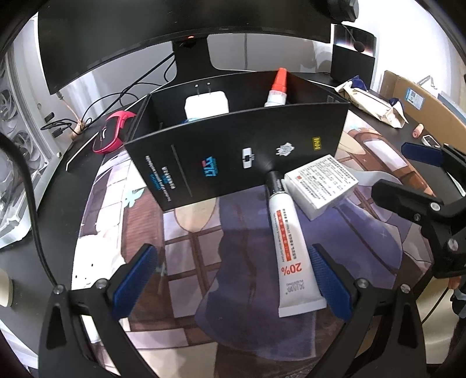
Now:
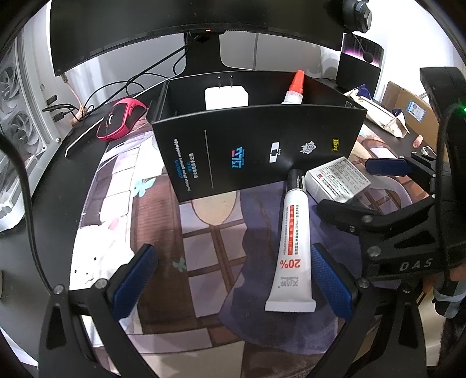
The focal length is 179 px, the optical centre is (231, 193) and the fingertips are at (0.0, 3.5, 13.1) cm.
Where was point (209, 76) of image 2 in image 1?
[187, 85]
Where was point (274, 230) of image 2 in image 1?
[251, 235]
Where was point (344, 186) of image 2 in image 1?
[325, 187]
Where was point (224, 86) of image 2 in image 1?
[204, 93]
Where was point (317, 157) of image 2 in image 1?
[299, 157]
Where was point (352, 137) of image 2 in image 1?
[336, 133]
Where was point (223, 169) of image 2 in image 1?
[199, 178]
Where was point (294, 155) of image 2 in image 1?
[272, 158]
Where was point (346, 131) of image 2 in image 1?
[328, 128]
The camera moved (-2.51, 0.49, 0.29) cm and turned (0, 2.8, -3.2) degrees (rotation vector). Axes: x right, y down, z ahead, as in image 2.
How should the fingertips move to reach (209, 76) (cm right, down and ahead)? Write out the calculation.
Match in image 1: (187, 85)
Lens distortion: too large to triangulate
Estimated depth: about 16.7 cm
Right of the camera: about -2.5 cm
Down from the camera: about -13.1 cm
From the fingertips = (right, down, depth) - fingertips = (-2.5, -13.1, 16.7) - (0.0, 3.5, 13.1) = (-2.5, -16.6, 3.6) cm
Is that point where the fingertips would close? no
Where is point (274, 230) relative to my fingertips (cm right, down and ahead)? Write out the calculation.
Match in image 1: (251, 235)
Lens distortion: small
Without the rotation = (251, 235) rotated by (0, -2.8, 3.2) degrees = (240, 236)
Parallax in x = 240 - 274 = -34 px
Pixels from centre = 240 - 231 = 9 px
Depth = (focal length * move right - pixels from centre * move ahead) / parallax = (179 * (-2.51) - 9 * 0.29) / (-34) = (-449.29 - 2.61) / (-34) = -451.9 / (-34) = 13.3 cm
Right of the camera = (x - centre x) * depth / focal length = (274 - 231) * 13.3 / 179 = 3.2 cm
Down from the camera = (y - centre y) * depth / focal length = (230 - 193) * 13.3 / 179 = 2.7 cm
From the fingertips = (right, down, depth) - fingertips = (3.2, 2.7, 13.3) - (0.0, 3.5, 13.1) = (3.2, -0.8, 0.2) cm
Is that point where the fingertips would close? maybe
